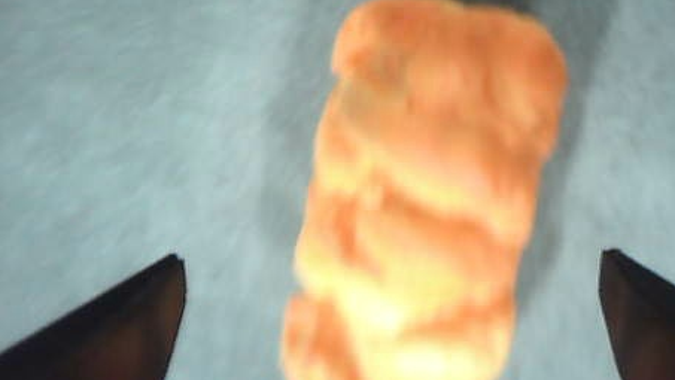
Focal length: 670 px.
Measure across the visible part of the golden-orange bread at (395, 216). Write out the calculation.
True size ≈ 5.1 cm
Opposite edges: (307, 198), (525, 244)
Apparent size = √((525 - 307)² + (244 - 198)²) = 223 px
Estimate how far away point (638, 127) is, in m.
0.175
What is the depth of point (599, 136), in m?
0.178
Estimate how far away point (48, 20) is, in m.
0.210
